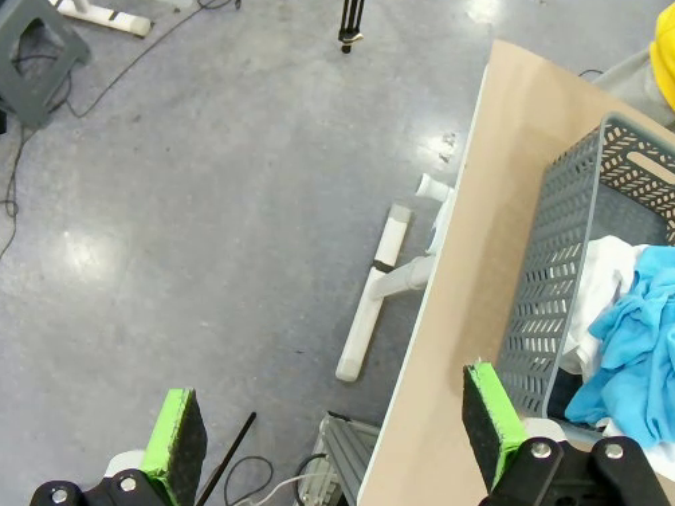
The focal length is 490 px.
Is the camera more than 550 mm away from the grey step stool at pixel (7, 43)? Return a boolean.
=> True
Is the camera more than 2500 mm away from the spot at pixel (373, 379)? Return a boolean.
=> False
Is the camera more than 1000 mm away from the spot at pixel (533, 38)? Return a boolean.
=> True
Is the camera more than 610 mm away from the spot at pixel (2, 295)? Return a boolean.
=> True
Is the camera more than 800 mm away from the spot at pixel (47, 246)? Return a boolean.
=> True
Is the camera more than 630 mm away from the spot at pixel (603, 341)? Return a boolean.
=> False
